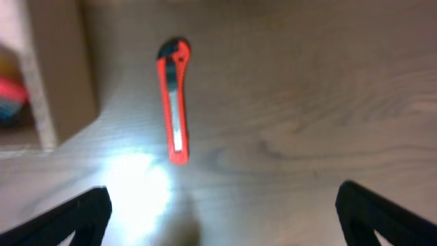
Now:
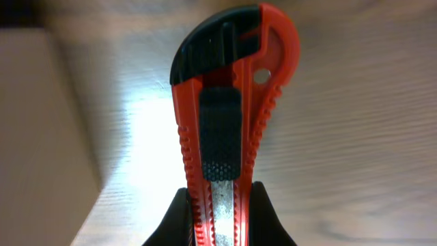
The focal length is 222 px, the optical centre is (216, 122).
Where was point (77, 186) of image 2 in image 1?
[85, 101]
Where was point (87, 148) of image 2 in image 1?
[91, 81]
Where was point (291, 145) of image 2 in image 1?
[229, 75]
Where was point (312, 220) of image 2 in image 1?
[254, 139]
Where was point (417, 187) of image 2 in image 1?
[316, 107]
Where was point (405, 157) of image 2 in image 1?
[302, 83]
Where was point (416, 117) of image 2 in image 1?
[299, 54]
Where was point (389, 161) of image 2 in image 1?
[293, 87]
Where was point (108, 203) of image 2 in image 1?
[102, 131]
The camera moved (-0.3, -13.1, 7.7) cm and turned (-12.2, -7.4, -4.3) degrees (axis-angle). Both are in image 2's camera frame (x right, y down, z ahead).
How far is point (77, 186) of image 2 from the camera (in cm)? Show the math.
In image 1: (85, 101)
Lens distortion: small
With the camera's turn undone = (85, 101) rotated by (12.2, 7.4, 4.3) degrees = (120, 46)
Parallax in y = 46 - 186 = -140 px
Pixels from centre = 46 - 122 = -76 px
Depth = (focal length * move down - pixels from centre * move ahead) / parallax = (222 * (-13.1) - (-76) * 7.7) / (-140) = (-2908.2 - (-585.2)) / (-140) = -2323 / (-140) = 16.6 cm
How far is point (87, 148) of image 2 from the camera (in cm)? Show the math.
In image 1: (91, 81)
Lens distortion: small
With the camera's turn undone = (91, 81) rotated by (12.2, 7.4, 4.3) degrees = (125, 25)
Parallax in y = 25 - 148 = -123 px
Pixels from centre = 25 - 122 = -97 px
Depth = (focal length * move down - pixels from centre * move ahead) / parallax = (222 * (-13.1) - (-97) * 7.7) / (-123) = (-2908.2 - (-746.9)) / (-123) = -2161.3 / (-123) = 17.6 cm
